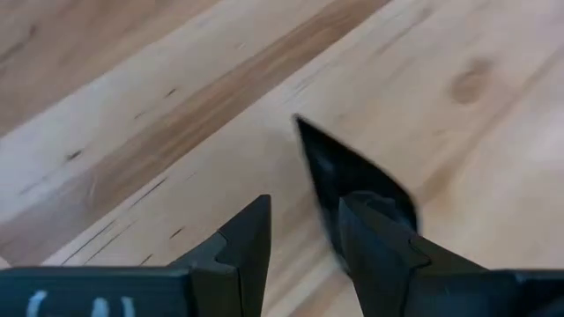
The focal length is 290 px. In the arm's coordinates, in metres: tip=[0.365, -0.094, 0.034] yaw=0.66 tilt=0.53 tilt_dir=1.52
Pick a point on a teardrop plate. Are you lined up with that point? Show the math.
Teardrop plate: at (352, 177)
Spot straight below the gripper: (289, 205)
Gap right in the picture ≈ 0.022 m
Gap up in the picture ≈ 0.012 m
Picture right, in the arm's axes = (cos(yaw), sin(yaw)) = (cos(0.66), sin(0.66)) = (0.790, 0.613)
Picture up, in the arm's axes = (-sin(yaw), cos(yaw)) = (-0.613, 0.790)
Move = gap right · picture right + gap up · picture up = 0.022 · (0.790, 0.613) + 0.012 · (-0.613, 0.790) = (0.010, 0.023) m
Goal = tip + move = (0.365, -0.094) + (0.010, 0.023) = (0.375, -0.071) m
Length of the move = √(0.010² + 0.023²) = 0.025 m
Lined up (within 0.02 m)? 0.025 ≥ 0.02, so no
